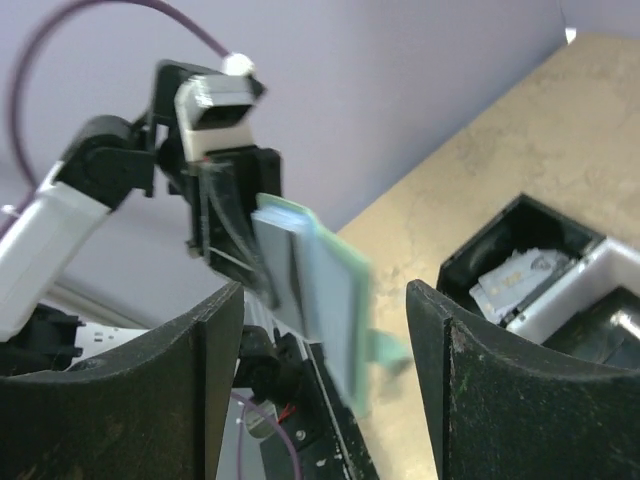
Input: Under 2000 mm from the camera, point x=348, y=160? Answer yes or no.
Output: yes
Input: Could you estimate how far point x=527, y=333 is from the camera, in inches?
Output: 16.8 in
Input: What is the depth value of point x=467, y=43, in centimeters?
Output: 70.3 cm
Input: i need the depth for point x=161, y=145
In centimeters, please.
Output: 37.5 cm
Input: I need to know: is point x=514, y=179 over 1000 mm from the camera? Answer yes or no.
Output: no
